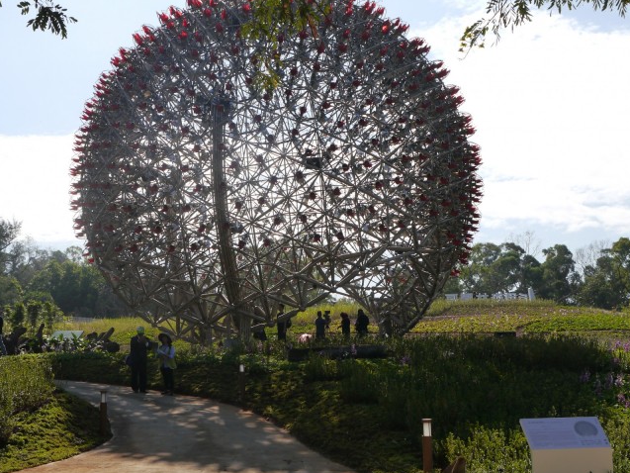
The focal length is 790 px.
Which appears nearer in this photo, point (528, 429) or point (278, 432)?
point (528, 429)

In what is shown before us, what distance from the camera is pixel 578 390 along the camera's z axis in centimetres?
1487

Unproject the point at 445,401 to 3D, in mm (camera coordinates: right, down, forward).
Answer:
(2065, 2604, 12618)

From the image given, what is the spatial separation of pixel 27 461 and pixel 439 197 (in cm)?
1479

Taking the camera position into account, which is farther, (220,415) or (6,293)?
(6,293)

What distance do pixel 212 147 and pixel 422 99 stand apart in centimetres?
654

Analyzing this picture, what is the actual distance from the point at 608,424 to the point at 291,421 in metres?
5.40

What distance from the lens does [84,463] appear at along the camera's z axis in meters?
11.5

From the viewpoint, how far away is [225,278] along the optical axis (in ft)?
70.7

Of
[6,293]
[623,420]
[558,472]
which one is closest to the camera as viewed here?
[558,472]

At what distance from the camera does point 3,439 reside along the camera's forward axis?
38.6ft

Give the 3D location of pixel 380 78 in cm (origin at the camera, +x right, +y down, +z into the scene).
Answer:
(181, -438, 2201)

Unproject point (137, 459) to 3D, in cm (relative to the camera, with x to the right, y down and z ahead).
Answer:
(-261, 329, 1173)

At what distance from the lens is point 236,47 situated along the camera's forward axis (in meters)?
21.2

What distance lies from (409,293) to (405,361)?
7.07 meters

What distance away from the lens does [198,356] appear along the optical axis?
20.9 metres

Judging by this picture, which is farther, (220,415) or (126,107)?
(126,107)

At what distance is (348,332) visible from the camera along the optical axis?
2542cm

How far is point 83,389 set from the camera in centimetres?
1886

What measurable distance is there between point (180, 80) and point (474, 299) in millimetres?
30788

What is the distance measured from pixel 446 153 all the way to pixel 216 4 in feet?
25.8

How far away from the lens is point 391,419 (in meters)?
12.6

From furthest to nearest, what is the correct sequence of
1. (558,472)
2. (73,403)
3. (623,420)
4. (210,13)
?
(210,13), (73,403), (623,420), (558,472)
